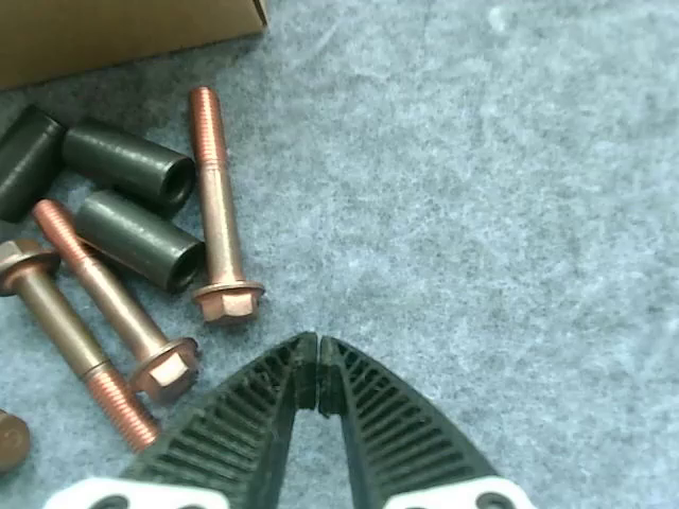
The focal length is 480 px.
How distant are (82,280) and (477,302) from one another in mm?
116

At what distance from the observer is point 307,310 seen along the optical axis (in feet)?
0.465

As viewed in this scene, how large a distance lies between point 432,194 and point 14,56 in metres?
0.132

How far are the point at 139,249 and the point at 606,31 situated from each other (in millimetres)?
153

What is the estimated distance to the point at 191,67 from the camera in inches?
6.18

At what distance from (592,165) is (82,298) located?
159 mm

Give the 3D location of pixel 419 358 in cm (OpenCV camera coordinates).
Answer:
(1.9, 3.0, 13.7)

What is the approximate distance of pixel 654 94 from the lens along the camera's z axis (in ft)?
0.468

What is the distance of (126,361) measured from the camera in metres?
0.144

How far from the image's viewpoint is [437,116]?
14.7 centimetres

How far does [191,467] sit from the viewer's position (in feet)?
0.268

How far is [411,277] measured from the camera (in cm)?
14.0

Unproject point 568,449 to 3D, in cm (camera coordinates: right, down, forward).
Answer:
(5.9, 5.3, 13.0)

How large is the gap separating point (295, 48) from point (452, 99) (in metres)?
0.053

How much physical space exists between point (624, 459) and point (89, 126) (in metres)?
0.177

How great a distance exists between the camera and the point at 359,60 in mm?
152

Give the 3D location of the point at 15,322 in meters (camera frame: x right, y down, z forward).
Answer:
(-0.105, 0.021, 0.149)

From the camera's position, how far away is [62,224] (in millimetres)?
145
